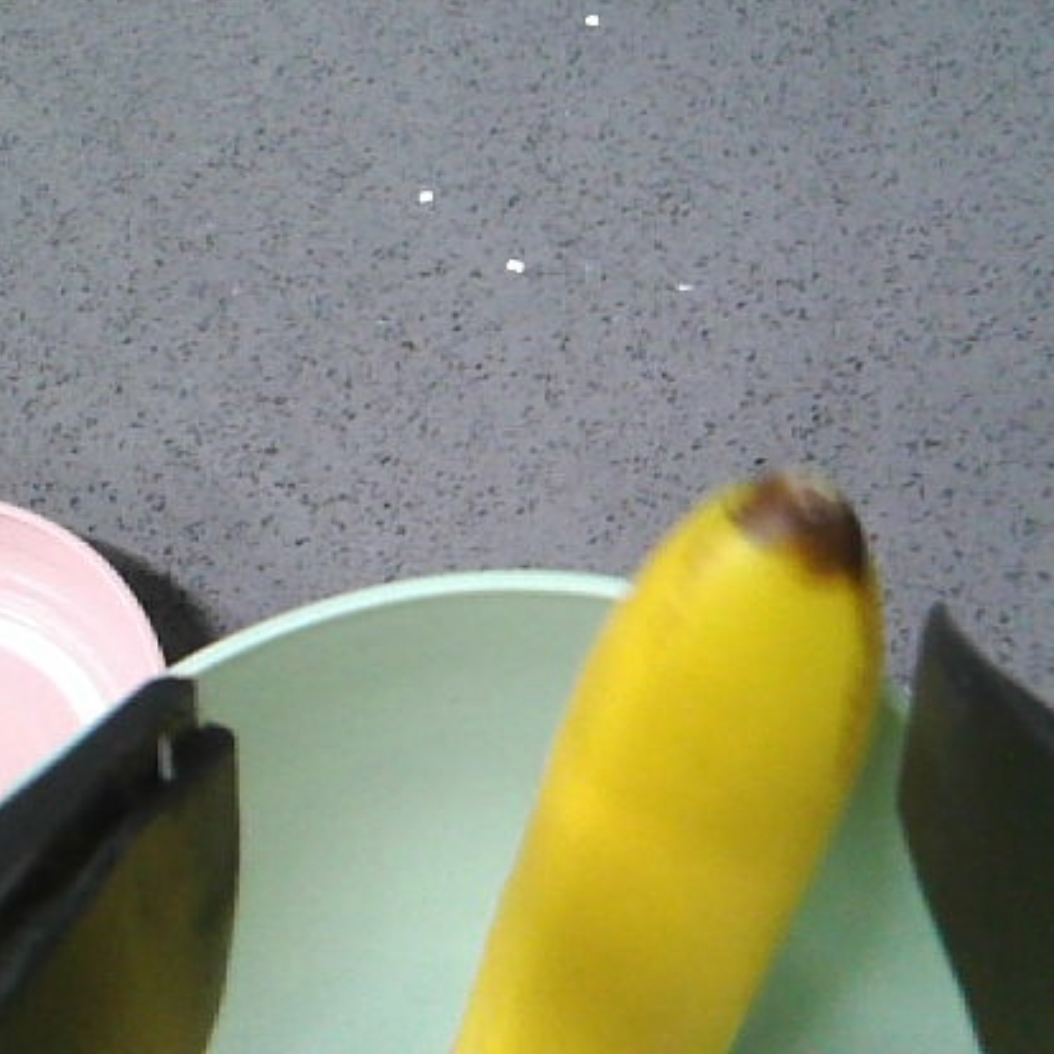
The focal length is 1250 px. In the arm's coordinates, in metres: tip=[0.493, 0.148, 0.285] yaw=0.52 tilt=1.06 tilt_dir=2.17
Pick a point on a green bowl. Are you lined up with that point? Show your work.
Green bowl: pixel (395, 709)
Spot straight below the gripper: (633, 930)
Gap right in the image ≈ -0.044 m
Gap up in the image ≈ 0.052 m
Image right, in the arm's axes = (cos(yaw), sin(yaw)) = (cos(0.52), sin(0.52)) = (0.868, 0.497)
Image up, in the arm's axes = (-sin(yaw), cos(yaw)) = (-0.497, 0.868)
Move = gap right × image right + gap up × image up = -0.044 × (0.868, 0.497) + 0.052 × (-0.497, 0.868) = (-0.064, 0.023) m
Target = tip + move = (0.493, 0.148) + (-0.064, 0.023) = (0.429, 0.171) m
Length of the move = √((-0.064)² + 0.023²) = 0.068 m
Lined up (within 0.02 m)? 0.068 ≥ 0.02, so no
